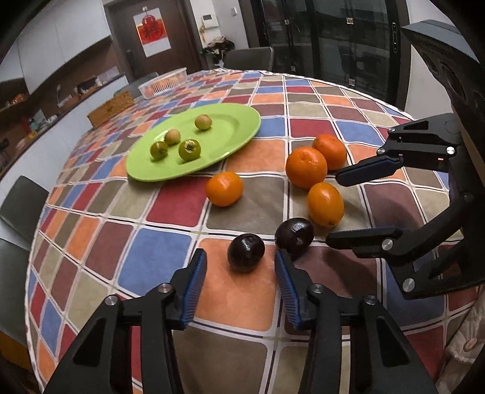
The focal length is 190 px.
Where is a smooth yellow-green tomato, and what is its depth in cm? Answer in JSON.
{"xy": [189, 149], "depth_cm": 21.4}
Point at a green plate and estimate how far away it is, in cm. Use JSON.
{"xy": [236, 123], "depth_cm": 27.1}
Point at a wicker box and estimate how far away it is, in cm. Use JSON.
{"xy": [122, 101], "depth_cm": 68.2}
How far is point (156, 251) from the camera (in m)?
0.158
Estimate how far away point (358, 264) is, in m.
0.115
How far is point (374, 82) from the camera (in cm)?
81.4
